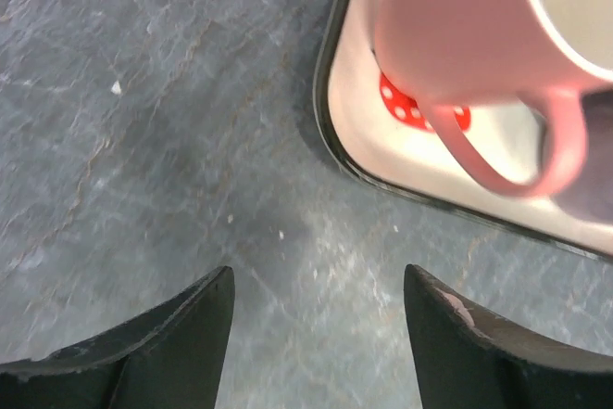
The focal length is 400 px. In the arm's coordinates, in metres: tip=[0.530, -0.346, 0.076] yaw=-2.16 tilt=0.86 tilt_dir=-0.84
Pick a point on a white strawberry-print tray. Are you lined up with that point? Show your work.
White strawberry-print tray: pixel (390, 143)
Going straight down, the gripper lands at: (288, 255)
Error right in the image: about 0.053 m
Error up in the image: about 0.056 m
Image right, in the arm's axes = (cos(yaw), sin(yaw)) = (cos(-2.16), sin(-2.16)) = (-0.556, -0.831)
Image up, in the arm's axes = (-sin(yaw), cos(yaw)) = (0.831, -0.556)
Move = error right * image right + error up * image up = 0.053 * (-0.556, -0.831) + 0.056 * (0.831, -0.556) = (0.017, -0.075) m
Goal = tip + move = (0.530, -0.346) + (0.017, -0.075) = (0.547, -0.421) m
Distance to move = sqrt(0.017^2 + (-0.075)^2) = 0.077 m
Lined up (within 0.02 m)? 0.077 >= 0.02, so no
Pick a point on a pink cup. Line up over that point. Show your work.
Pink cup: pixel (467, 51)
Going straight down, the gripper lands at: (288, 255)
Error right in the image: about 0.049 m
Error up in the image: about 0.078 m
Image right, in the arm's axes = (cos(yaw), sin(yaw)) = (cos(-2.16), sin(-2.16)) = (-0.556, -0.831)
Image up, in the arm's axes = (-sin(yaw), cos(yaw)) = (0.831, -0.556)
Move = error right * image right + error up * image up = 0.049 * (-0.556, -0.831) + 0.078 * (0.831, -0.556) = (0.038, -0.084) m
Goal = tip + move = (0.530, -0.346) + (0.038, -0.084) = (0.568, -0.430) m
Distance to move = sqrt(0.038^2 + (-0.084)^2) = 0.092 m
Already lined up (within 0.02 m)? 0.092 >= 0.02, so no
